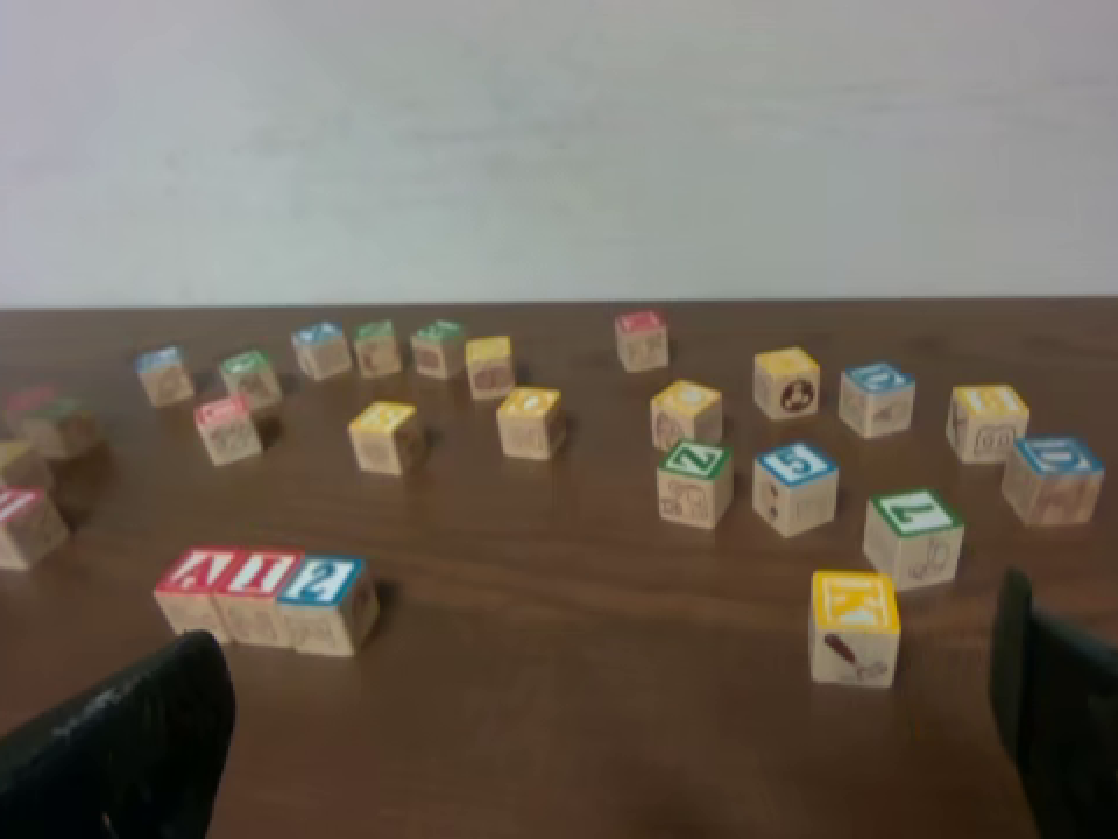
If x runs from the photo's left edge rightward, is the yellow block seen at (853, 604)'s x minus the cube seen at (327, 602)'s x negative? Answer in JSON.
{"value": "no"}
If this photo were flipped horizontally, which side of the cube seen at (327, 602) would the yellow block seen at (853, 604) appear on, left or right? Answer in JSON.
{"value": "left"}
